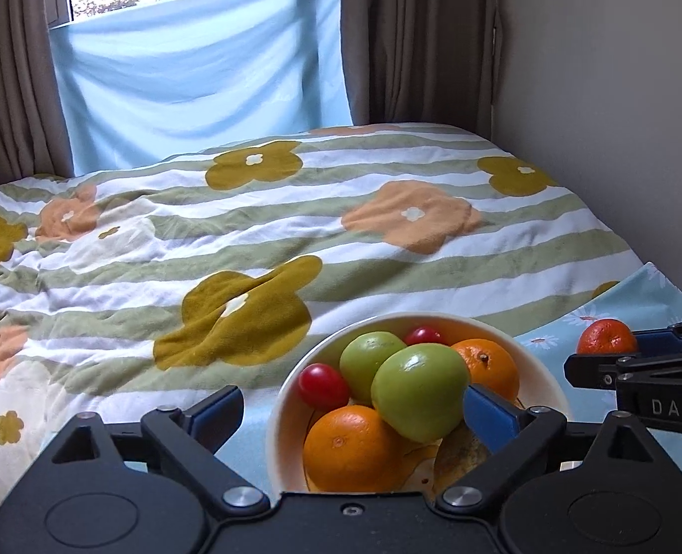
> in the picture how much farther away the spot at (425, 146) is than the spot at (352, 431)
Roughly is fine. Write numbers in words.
Eighty-six centimetres.
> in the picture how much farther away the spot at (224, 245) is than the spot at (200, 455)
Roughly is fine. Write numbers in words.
Sixty-six centimetres.
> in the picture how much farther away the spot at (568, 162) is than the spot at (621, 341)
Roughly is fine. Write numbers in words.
Eighty-two centimetres.
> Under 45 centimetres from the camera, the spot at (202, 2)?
No.
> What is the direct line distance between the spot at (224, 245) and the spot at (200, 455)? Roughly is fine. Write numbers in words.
Seventy centimetres.
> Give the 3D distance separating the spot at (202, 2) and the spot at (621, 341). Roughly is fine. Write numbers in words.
One hundred forty-nine centimetres.
